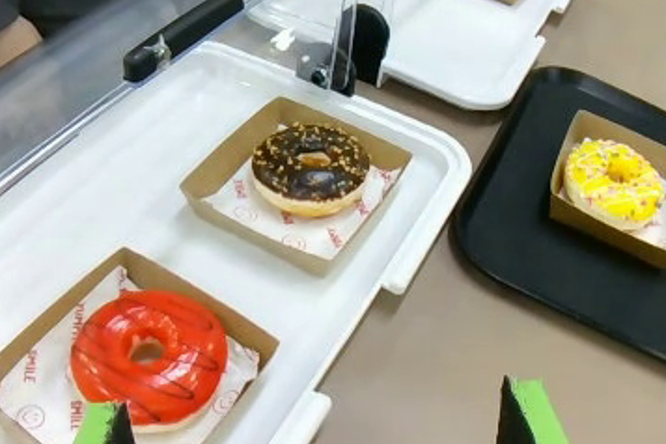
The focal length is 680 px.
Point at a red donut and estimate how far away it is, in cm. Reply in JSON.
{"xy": [170, 388], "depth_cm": 37.6}
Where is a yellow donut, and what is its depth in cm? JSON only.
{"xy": [612, 183], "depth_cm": 53.9}
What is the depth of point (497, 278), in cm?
48.9
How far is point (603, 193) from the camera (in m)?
0.532
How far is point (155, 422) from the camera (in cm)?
37.4
